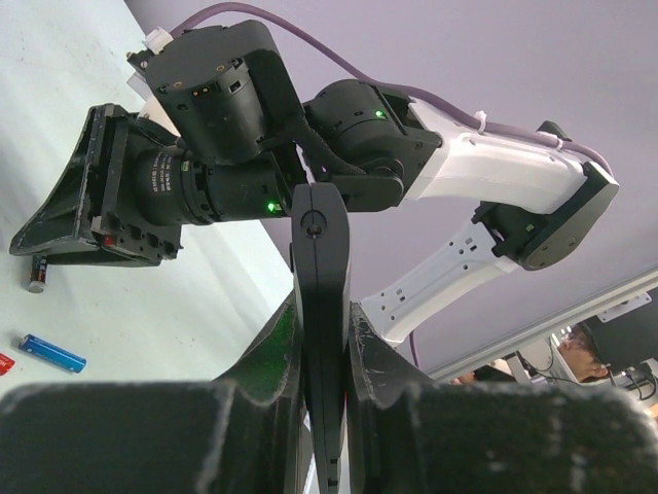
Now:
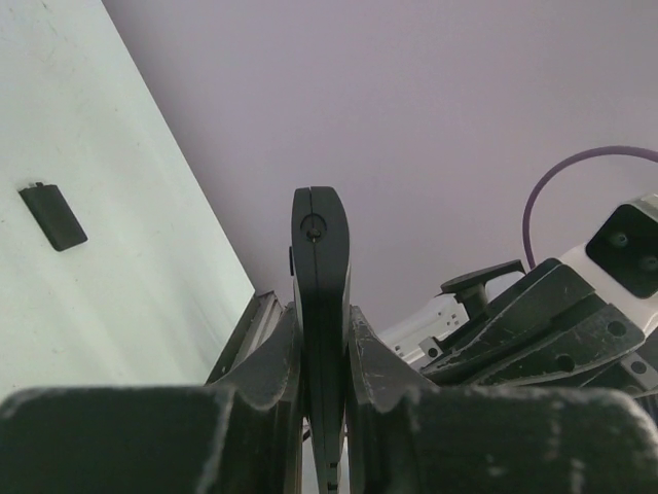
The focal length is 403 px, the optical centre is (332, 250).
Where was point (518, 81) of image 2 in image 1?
[524, 61]
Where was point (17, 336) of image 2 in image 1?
[97, 270]
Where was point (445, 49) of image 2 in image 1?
[450, 43]
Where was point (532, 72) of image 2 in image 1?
[536, 50]
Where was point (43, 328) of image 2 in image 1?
[115, 270]
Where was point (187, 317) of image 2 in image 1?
[233, 289]
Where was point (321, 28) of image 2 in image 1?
[336, 43]
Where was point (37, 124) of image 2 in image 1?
hidden
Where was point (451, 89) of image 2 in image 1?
[460, 77]
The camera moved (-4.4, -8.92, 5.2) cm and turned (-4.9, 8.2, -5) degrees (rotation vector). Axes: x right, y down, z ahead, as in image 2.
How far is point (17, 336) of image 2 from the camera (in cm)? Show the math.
Same point in image 1: (97, 270)
Lens distortion: small
Corrected for the turn = (97, 270) rotated by (4.9, -8.2, 5) degrees = (12, 210)
Shift in y = 210 - 336 = -126 px
Pixels from centre = 210 - 250 = -40 px
Depth = (focal length * move down - pixels from centre * move ahead) / shift = (403 * (-8.92) - (-40) * 5.2) / (-126) = (-3594.76 - (-208)) / (-126) = -3386.76 / (-126) = 26.9 cm
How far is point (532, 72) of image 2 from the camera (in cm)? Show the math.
Same point in image 1: (536, 50)
Lens distortion: small
Corrected for the turn = (536, 50) rotated by (4.9, -8.2, 5) degrees = (493, 36)
Shift in x = 493 - 532 = -39 px
Pixels from centre = 493 - 332 = 161 px
Depth = (focal length * move right - pixels from centre * move ahead) / shift = (403 * (-4.4) - 161 * 5.2) / (-39) = (-1773.2 - 837.2) / (-39) = -2610.4 / (-39) = 66.9 cm
